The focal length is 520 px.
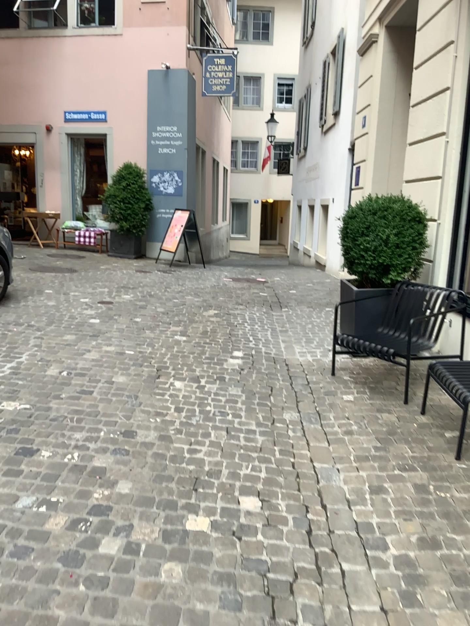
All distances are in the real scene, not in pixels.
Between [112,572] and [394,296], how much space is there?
133 inches

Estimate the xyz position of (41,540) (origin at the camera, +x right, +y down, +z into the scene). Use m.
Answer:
(-0.77, 0.94, 2.10)

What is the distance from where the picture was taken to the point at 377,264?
4.50 meters

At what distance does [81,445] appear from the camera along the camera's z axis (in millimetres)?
2840

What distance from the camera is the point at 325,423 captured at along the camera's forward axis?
11.2 ft

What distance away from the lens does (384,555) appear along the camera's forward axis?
2.20 metres

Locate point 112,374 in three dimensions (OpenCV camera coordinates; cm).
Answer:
(-89, 50, 387)

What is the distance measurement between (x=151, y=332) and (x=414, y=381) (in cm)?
236

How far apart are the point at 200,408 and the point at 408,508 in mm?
1467

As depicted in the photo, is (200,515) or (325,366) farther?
(325,366)

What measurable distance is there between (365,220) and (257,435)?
88.6 inches

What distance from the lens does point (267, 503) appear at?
2514 mm

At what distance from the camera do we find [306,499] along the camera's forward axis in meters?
2.58

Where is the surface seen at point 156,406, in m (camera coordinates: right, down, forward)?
(-0.51, 0.65, 3.44)

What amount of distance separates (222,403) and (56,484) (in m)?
1.37

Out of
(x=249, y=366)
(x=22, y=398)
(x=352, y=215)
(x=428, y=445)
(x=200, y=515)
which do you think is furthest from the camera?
(x=352, y=215)

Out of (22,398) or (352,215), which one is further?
(352,215)

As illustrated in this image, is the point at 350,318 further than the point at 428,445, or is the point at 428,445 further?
the point at 350,318

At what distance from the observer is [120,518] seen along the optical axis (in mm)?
2273

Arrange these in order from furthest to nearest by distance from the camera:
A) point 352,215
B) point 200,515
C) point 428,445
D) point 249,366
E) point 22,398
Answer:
point 352,215 > point 249,366 > point 22,398 > point 428,445 > point 200,515

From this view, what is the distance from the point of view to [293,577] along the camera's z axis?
206 centimetres

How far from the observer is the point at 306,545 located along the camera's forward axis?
7.35ft

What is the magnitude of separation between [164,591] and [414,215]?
3.53 meters
